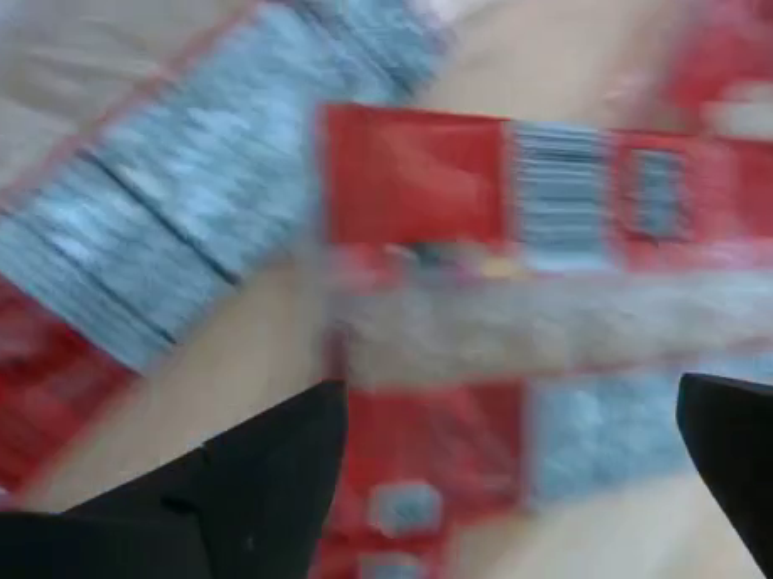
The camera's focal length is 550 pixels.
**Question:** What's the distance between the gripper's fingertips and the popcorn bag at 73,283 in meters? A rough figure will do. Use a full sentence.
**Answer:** Measured from the fingertips, the popcorn bag at 73,283 is 0.09 m away.

